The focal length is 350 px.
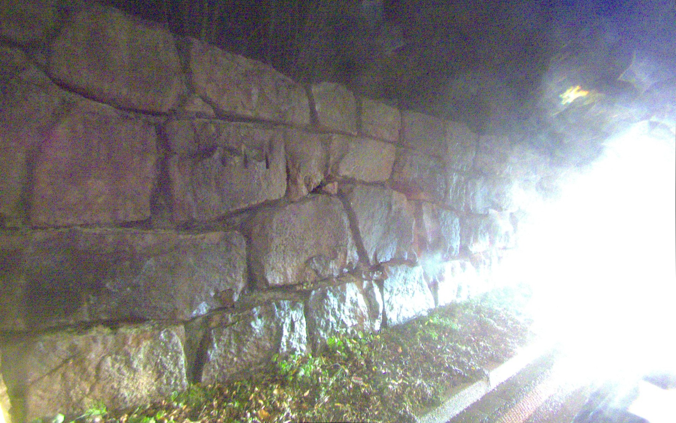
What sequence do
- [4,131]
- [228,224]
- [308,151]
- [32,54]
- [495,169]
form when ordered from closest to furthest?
1. [4,131]
2. [32,54]
3. [228,224]
4. [308,151]
5. [495,169]

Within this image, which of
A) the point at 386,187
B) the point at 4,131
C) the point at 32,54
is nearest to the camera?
the point at 4,131

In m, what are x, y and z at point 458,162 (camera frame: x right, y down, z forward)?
(1.75, -0.60, 4.86)

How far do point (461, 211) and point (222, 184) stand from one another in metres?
3.55

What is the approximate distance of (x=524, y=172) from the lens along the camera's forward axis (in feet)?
20.8

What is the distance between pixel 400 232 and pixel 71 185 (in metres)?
2.94

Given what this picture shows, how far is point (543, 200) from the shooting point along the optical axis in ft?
22.5

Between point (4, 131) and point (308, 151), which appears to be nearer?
point (4, 131)

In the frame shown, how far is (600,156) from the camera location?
85.7ft

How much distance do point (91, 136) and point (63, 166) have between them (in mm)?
228

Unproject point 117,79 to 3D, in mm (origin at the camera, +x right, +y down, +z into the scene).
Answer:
(-1323, -753, 2143)

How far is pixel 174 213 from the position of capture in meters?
2.35

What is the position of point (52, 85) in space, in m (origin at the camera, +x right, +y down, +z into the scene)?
(-1.55, -0.65, 1.93)

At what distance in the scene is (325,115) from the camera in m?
3.26

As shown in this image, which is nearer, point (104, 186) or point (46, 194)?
point (46, 194)

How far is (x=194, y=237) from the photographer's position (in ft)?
7.84

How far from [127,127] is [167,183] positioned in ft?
1.33

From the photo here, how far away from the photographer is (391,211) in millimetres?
3816

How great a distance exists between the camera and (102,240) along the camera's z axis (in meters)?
2.06

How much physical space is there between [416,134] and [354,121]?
42.5 inches

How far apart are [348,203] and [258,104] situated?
4.06 ft

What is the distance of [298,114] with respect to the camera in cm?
306

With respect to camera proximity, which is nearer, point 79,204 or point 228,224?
point 79,204
